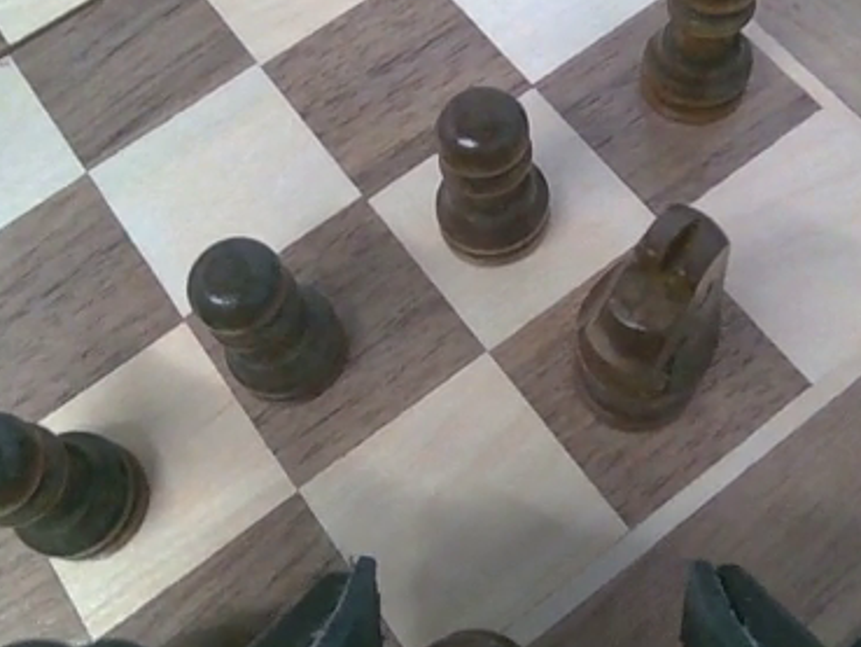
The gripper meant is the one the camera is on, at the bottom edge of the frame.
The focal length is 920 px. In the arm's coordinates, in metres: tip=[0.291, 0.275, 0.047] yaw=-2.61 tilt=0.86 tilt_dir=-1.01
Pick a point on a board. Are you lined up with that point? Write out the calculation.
Board: pixel (171, 31)
Where the gripper would land, going straight down: (536, 630)
Error right in the image ≈ -0.058 m
Error up in the image ≈ 0.090 m
Image right, in the arm's axes = (cos(yaw), sin(yaw)) = (cos(-2.61), sin(-2.61)) = (-0.862, -0.507)
Image up, in the arm's axes = (-sin(yaw), cos(yaw)) = (0.507, -0.862)
Move = error right × image right + error up × image up = -0.058 × (-0.862, -0.507) + 0.090 × (0.507, -0.862) = (0.096, -0.048) m
New position = tip + move = (0.291, 0.275) + (0.096, -0.048) = (0.387, 0.227) m
Length of the move = √(0.096² + (-0.048)²) = 0.107 m
Lined up (within 0.02 m)? 0.107 ≥ 0.02, so no
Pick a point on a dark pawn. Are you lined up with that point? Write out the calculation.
Dark pawn: pixel (73, 491)
Where the gripper would land, going straight down: (536, 630)
Error right in the image ≈ -0.053 m
Error up in the image ≈ 0.014 m
Image right, in the arm's axes = (cos(yaw), sin(yaw)) = (cos(-2.61), sin(-2.61)) = (-0.862, -0.507)
Image up, in the arm's axes = (-sin(yaw), cos(yaw)) = (0.507, -0.862)
Move = error right × image right + error up × image up = -0.053 × (-0.862, -0.507) + 0.014 × (0.507, -0.862) = (0.053, 0.015) m
New position = tip + move = (0.291, 0.275) + (0.053, 0.015) = (0.344, 0.290) m
Length of the move = √(0.053² + 0.015²) = 0.055 m
Lined up (within 0.02 m)? 0.055 ≥ 0.02, so no
